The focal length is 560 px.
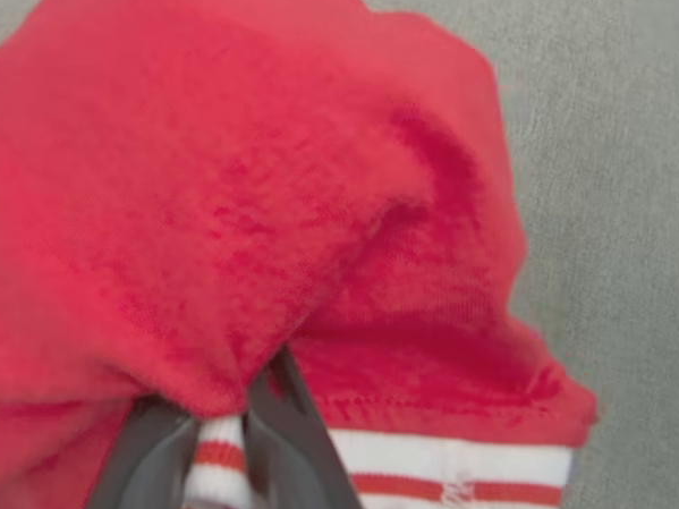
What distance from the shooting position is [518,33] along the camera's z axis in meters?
0.382

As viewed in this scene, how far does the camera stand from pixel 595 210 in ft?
1.088

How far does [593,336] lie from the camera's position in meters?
0.296

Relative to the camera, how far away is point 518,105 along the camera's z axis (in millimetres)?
353

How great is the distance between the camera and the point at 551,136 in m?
0.349

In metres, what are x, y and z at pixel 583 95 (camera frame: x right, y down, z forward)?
(0.138, -0.092, 0.369)

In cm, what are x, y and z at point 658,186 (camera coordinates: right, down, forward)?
(17.0, -3.6, 35.0)

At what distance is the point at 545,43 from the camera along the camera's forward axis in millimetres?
382

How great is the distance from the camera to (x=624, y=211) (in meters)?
0.336

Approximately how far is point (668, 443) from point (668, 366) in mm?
38

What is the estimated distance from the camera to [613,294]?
0.310 meters
